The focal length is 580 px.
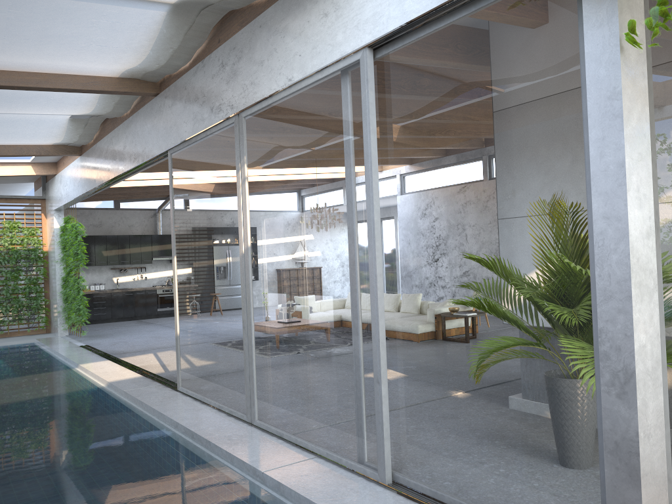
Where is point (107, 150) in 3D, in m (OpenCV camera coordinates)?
(-3.45, -1.53, 8.78)

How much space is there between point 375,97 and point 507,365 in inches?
71.3

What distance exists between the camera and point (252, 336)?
5033mm

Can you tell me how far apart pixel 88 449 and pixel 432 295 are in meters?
3.26

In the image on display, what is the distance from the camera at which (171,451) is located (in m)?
4.64

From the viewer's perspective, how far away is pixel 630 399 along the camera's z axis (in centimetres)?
232

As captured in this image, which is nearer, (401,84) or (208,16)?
(401,84)

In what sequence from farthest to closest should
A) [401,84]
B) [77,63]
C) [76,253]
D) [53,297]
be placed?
[53,297]
[76,253]
[77,63]
[401,84]

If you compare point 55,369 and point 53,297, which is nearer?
point 55,369

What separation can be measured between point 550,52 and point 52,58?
4.80 metres

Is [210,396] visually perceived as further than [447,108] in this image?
Yes

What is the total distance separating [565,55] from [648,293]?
110 cm

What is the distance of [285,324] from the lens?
457 cm

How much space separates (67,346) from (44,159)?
3.86m

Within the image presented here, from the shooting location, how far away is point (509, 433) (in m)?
2.93

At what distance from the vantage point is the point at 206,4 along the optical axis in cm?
504

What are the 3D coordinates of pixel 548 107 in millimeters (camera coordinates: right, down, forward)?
(984, -665, 2688)

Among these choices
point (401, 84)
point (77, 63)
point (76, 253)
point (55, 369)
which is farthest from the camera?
point (76, 253)

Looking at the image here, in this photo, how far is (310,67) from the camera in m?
4.15

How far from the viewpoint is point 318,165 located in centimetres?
412

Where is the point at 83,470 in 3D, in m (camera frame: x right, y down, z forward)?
(-1.86, 1.61, 4.29)

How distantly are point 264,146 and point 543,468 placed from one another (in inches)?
125

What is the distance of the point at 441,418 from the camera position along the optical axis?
130 inches
